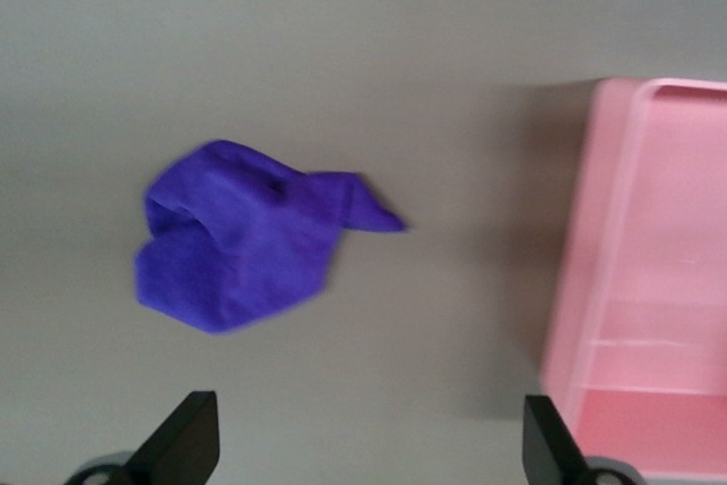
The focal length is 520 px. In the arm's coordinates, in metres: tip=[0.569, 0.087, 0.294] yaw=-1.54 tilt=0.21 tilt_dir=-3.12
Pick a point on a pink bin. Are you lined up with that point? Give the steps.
Pink bin: at (702, 282)
Spot straight below the gripper: (394, 176)
Error right in the image ≈ 0.279 m
Error up in the image ≈ -0.103 m
Image right, in the arm's axes = (cos(yaw), sin(yaw)) = (cos(-1.54), sin(-1.54)) = (0.031, -1.000)
Image up, in the arm's axes = (-sin(yaw), cos(yaw)) = (1.000, 0.031)
Move = error right × image right + error up × image up = 0.279 × (0.031, -1.000) + (-0.103) × (1.000, 0.031) = (-0.094, -0.282) m
New position = tip + move = (0.569, 0.087) + (-0.094, -0.282) = (0.475, -0.195) m
Distance to move = √((-0.094)² + (-0.282)²) = 0.297 m
Lined up (within 0.02 m)? 0.297 ≥ 0.02, so no
